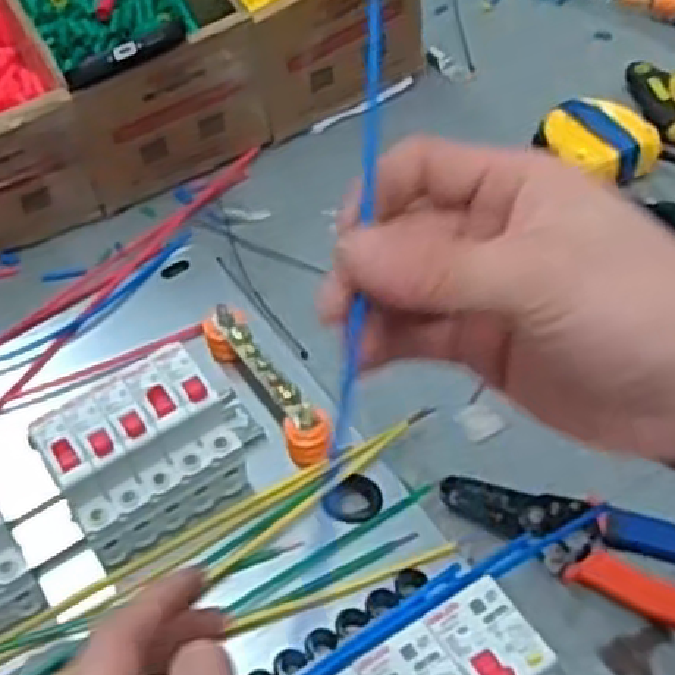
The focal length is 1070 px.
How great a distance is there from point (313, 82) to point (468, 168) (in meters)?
0.39

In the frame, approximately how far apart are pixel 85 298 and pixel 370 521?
23.7cm

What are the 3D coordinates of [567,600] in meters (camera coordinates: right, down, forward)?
(0.111, 0.128, 0.557)

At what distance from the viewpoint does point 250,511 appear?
573 mm

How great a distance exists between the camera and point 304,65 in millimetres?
722

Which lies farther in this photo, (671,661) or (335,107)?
(335,107)

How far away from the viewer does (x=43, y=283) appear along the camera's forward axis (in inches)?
26.96

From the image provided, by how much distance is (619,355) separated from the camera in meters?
0.34

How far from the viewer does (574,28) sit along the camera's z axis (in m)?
0.82

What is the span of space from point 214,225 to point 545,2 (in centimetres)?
33.2

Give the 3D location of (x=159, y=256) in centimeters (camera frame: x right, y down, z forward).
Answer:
(-11.7, -5.3, 68.8)

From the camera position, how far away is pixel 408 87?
0.78 m

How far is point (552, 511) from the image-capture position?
57.8 centimetres

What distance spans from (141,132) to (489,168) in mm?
365

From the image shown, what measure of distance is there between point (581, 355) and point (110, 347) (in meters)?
0.38

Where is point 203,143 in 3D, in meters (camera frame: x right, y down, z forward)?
(-0.092, -0.133, 0.717)

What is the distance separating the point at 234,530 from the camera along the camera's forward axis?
0.57 meters

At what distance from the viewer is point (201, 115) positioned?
27.52 inches

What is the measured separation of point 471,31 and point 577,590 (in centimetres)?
44.7
